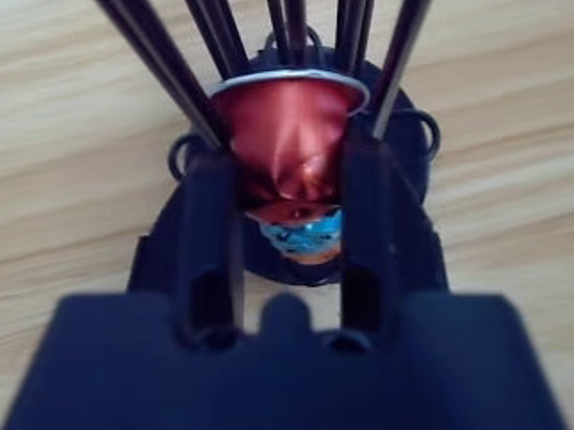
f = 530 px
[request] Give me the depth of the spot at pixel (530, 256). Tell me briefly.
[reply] 23.5 cm from the camera.
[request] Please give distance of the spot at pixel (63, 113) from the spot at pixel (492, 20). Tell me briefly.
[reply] Around 21.2 cm.
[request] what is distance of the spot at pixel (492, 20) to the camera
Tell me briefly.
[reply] Around 24.9 cm.
